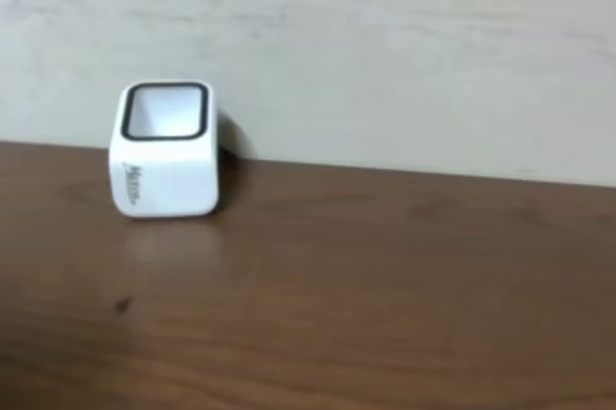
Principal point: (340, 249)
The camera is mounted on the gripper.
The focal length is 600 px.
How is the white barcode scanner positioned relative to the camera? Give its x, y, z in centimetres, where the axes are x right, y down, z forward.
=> (-14.3, -8.3, 48.7)
